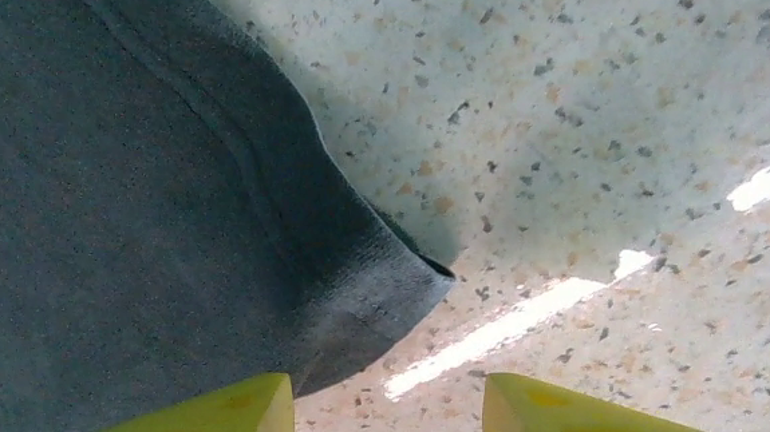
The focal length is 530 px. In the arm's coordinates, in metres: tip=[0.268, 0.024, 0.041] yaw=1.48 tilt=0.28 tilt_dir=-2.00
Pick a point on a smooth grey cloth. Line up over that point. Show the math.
Smooth grey cloth: pixel (161, 240)
Spot straight below the gripper: (419, 313)
Gap right in the image ≈ -0.066 m
Gap up in the image ≈ 0.011 m
Image right, in the arm's axes = (cos(yaw), sin(yaw)) = (cos(1.48), sin(1.48)) = (0.091, 0.996)
Image up, in the arm's axes = (-sin(yaw), cos(yaw)) = (-0.996, 0.091)
Move = gap right * image right + gap up * image up = -0.066 * (0.091, 0.996) + 0.011 * (-0.996, 0.091) = (-0.017, -0.065) m
Goal = tip + move = (0.268, 0.024) + (-0.017, -0.065) = (0.251, -0.041) m
Length of the move = sqrt((-0.017)^2 + (-0.065)^2) = 0.067 m
Lined up to begin with (within 0.02 m)? 0.067 >= 0.02, so no
